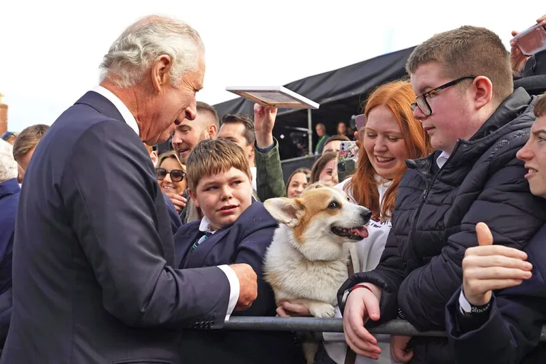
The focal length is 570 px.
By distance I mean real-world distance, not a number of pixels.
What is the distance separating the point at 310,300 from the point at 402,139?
40.8 inches

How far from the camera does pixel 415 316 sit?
2219 millimetres

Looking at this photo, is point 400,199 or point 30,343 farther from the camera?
point 400,199

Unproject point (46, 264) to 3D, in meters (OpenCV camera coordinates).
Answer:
(-0.82, 0.30, 2.07)

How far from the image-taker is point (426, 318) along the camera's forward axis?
2.19m

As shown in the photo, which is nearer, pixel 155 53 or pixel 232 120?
pixel 155 53

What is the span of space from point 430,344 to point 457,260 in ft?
1.68

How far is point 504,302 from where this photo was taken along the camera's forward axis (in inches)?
78.4

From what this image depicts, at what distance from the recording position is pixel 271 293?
3.23 m

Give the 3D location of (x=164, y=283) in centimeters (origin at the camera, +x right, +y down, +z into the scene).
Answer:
(-39, 36, 203)

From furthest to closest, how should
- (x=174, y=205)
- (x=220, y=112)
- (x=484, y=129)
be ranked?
(x=220, y=112) > (x=174, y=205) > (x=484, y=129)

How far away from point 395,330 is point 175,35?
1.53 meters

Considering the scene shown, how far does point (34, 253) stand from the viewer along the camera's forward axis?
209 centimetres

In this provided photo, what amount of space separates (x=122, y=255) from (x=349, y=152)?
3.30 meters

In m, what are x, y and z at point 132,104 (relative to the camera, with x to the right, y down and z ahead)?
(-0.59, -0.32, 2.38)

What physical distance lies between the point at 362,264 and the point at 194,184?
3.71 ft

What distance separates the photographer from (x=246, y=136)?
17.7 ft

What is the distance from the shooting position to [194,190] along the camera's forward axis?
357cm

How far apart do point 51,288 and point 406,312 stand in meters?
1.34

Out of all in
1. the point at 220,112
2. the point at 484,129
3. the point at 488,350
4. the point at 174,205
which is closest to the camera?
the point at 488,350

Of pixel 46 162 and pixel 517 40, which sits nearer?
pixel 46 162

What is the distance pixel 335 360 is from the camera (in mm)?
2984

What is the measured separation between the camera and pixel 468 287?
5.96 feet
